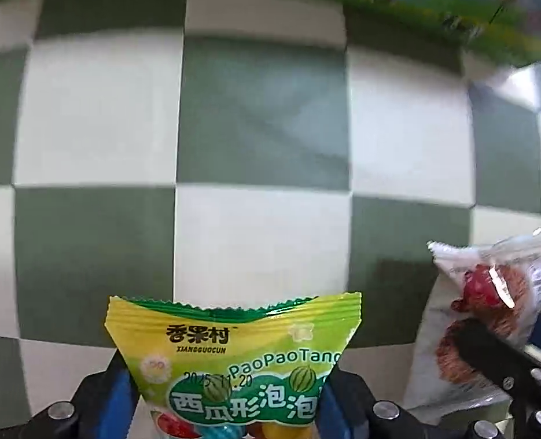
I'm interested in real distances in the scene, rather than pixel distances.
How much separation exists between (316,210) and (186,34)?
0.10m

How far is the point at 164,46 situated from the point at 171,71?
0.043 ft

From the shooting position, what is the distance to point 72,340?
0.13m

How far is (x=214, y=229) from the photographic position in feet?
0.46

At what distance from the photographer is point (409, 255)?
166mm

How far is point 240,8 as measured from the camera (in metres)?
0.14

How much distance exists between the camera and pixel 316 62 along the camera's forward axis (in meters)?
0.15

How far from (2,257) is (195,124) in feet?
0.33

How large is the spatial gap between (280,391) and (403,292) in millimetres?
98

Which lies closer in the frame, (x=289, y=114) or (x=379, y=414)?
(x=379, y=414)

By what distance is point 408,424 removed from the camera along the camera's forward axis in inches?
2.69

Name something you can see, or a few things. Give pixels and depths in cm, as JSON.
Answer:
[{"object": "checkered table", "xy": [265, 115], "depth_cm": 14.5}, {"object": "cookie packet", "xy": [489, 295], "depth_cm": 11.7}, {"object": "green-and-yellow candy packet", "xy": [235, 364], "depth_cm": 9.0}]

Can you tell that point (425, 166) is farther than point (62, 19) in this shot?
Yes

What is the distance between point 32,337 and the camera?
12.2 cm

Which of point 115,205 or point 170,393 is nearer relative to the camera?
point 170,393

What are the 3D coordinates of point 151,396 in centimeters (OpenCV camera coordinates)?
(-3.4, 5.2, 9.1)

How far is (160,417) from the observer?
9.3 centimetres

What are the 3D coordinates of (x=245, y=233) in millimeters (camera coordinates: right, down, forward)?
(-10, 6, 144)
